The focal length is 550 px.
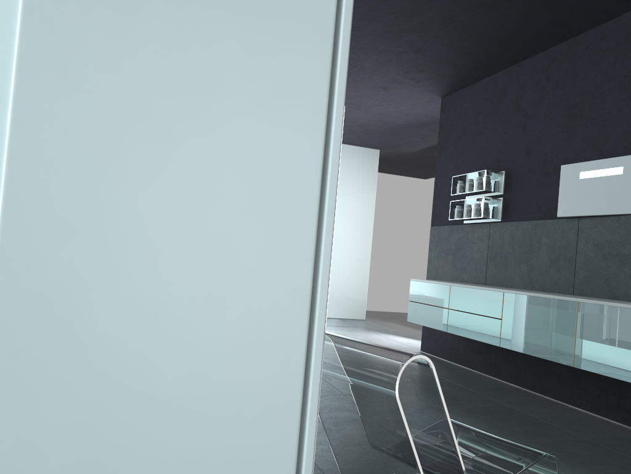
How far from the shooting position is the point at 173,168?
0.66 metres

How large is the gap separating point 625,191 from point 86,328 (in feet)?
17.4

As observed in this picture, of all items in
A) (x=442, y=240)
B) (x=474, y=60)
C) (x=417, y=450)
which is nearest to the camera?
(x=417, y=450)

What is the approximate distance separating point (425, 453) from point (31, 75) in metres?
2.34

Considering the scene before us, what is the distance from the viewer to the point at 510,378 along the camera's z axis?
6.22 metres

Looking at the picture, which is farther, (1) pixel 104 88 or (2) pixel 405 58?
(2) pixel 405 58

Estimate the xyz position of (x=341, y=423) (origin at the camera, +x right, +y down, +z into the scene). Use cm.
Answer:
(12, 80, 249)

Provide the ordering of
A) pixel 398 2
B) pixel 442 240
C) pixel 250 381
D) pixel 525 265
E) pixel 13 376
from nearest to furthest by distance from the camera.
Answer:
pixel 13 376 → pixel 250 381 → pixel 398 2 → pixel 525 265 → pixel 442 240

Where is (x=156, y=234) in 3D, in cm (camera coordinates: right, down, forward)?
(-19, -2, 66)

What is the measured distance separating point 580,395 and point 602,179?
2075 millimetres

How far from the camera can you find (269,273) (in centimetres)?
70

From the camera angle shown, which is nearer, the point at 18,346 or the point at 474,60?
the point at 18,346

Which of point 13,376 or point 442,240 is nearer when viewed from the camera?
point 13,376

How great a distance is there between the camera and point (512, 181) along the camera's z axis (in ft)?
21.3

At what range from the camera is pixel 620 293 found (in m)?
4.93

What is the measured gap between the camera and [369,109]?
910 centimetres

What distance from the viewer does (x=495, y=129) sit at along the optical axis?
6.90m

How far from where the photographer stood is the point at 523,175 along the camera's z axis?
632 centimetres

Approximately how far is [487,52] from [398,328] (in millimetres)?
6164

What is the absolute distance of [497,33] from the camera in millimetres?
5824

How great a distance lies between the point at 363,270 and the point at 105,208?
450 inches

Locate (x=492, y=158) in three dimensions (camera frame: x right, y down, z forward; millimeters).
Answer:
(2233, -1137, 6912)

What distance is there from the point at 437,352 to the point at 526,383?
1810 millimetres
